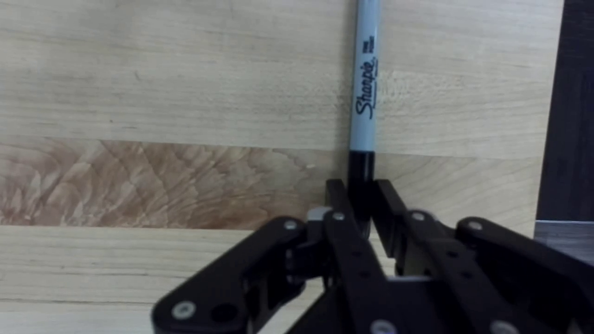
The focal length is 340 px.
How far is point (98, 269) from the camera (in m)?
0.168
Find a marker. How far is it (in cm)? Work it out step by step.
Position in the image: (362, 150)
Edges: (351, 117), (375, 118)
Apparent size = sqrt((375 - 351)^2 + (118 - 117)^2) = 24 px
True size: about 1.2 cm
Distance = focal length * true size / apparent size = 340 * 1.2 / 24 = 17.0 cm
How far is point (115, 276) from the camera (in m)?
0.169
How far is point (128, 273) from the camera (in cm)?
17.0
